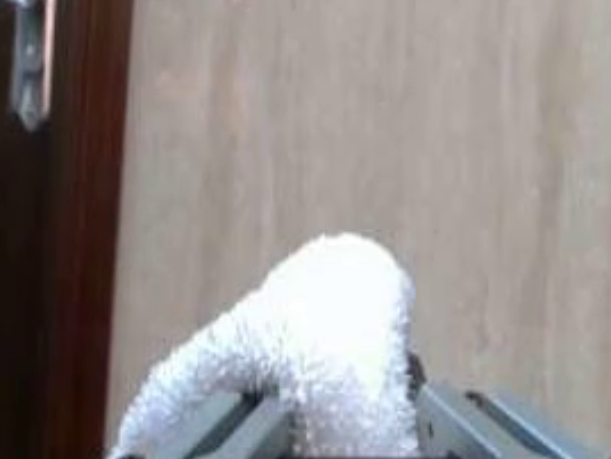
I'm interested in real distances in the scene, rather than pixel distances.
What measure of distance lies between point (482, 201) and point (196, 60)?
30.0cm

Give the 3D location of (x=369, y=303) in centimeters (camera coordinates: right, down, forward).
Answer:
(1.6, 1.4, 18.7)

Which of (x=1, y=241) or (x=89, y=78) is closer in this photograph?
(x=89, y=78)

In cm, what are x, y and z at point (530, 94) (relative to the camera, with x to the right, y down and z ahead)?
(22.6, -10.3, 72.6)

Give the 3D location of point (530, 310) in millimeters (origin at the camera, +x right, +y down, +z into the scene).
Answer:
(223, 59, 731)

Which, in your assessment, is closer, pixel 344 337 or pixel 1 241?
pixel 344 337

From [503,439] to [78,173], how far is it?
23.20 inches

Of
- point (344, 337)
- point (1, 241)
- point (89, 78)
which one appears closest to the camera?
point (344, 337)

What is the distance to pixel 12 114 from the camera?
2.564 feet

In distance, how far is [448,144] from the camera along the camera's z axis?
72.1cm

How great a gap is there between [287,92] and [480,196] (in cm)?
20.7

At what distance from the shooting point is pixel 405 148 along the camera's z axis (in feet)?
2.357

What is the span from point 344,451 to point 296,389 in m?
0.015

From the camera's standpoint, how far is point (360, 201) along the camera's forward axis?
2.351ft

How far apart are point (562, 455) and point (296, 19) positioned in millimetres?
597

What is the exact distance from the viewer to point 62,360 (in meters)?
0.678

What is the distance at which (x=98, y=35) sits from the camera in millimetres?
675

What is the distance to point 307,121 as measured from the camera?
27.98 inches

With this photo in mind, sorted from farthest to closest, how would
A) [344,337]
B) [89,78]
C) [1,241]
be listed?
[1,241] > [89,78] > [344,337]

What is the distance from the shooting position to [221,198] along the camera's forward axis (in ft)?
2.318

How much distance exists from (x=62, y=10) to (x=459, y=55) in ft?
1.388

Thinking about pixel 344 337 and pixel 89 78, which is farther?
pixel 89 78

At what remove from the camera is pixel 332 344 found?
6.85 inches
